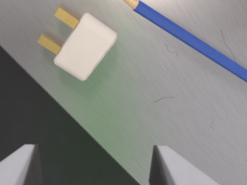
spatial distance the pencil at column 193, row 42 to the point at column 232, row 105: 2.7 inches
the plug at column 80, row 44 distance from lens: 7.3 inches
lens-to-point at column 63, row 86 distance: 8.4 inches
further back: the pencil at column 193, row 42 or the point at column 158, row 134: the point at column 158, row 134
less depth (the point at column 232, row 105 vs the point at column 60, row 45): the point at column 60, row 45
